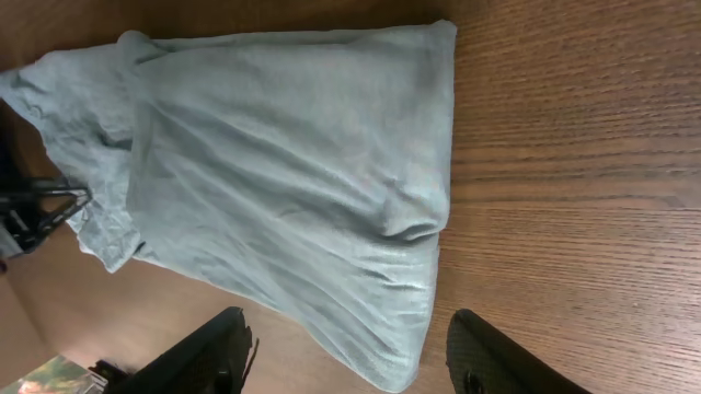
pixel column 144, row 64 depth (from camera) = 0.245 m.
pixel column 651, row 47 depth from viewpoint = 0.125 m.
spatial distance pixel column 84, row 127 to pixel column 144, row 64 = 0.145 m.
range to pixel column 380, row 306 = 0.213 m.
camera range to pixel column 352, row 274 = 0.214 m.
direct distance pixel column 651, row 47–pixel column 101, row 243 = 0.468 m.
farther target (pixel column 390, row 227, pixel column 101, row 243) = Pixel column 101, row 243.
